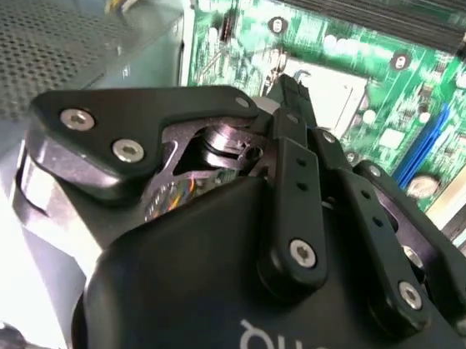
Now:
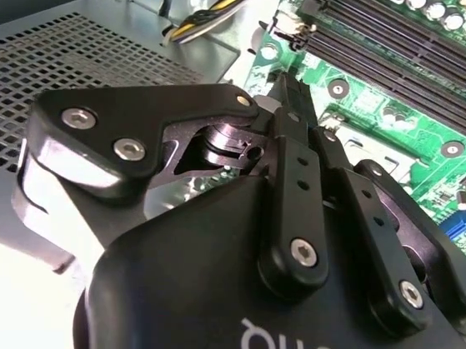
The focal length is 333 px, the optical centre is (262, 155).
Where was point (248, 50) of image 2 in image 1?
[190, 7]
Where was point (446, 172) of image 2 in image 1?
[402, 86]
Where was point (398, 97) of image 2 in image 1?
[333, 15]
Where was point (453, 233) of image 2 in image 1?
[423, 150]
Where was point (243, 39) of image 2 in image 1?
out of view
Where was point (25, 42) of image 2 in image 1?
out of view
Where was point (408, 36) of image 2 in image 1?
out of view
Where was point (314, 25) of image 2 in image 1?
out of view
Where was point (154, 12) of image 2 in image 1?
out of view
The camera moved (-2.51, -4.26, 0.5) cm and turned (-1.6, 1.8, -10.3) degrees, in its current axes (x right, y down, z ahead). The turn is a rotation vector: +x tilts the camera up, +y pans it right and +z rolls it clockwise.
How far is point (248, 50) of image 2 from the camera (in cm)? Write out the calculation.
Same point in image 1: (190, 7)
Lens distortion: small
Without the rotation = (190, 7) rotated by (1.6, -1.8, 10.3) degrees = (207, -17)
Shift in y = -17 − 50 = -67 px
Pixels from centre = -17 − 155 = -172 px
Depth = (focal length × move down − pixels from centre × move ahead) ÷ shift = (333 × (-4.26) − (-172) × 0.5) ÷ (-67) = (-1418.58 − (-86)) ÷ (-67) = -1332.58 ÷ (-67) = 19.9 cm
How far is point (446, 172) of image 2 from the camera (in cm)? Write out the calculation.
Same point in image 1: (402, 86)
Lens distortion: small
Without the rotation = (402, 86) rotated by (1.6, -1.8, 10.3) degrees = (401, 102)
Shift in y = 102 − 172 = -70 px
Pixels from centre = 102 − 155 = -53 px
Depth = (focal length × move down − pixels from centre × move ahead) ÷ shift = (333 × (-4.26) − (-53) × 0.5) ÷ (-70) = (-1418.58 − (-26.5)) ÷ (-70) = -1392.08 ÷ (-70) = 19.9 cm
